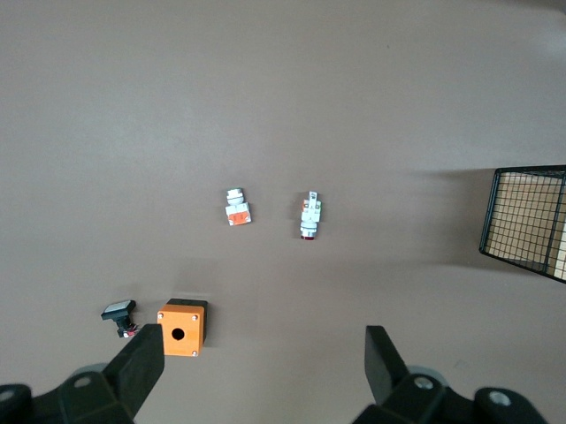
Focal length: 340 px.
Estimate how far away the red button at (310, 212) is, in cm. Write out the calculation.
Real span ≈ 8.0 cm
Opposite edges: (308, 238), (313, 192)
Span in pixels = sqrt((313 - 308)^2 + (238 - 192)^2) = 46 px
Depth = focal length * real span / span in pixels = 340 * 8.0 / 46 = 59.1 cm
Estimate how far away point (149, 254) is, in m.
0.62
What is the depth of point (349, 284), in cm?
63.4
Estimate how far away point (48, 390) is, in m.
0.65
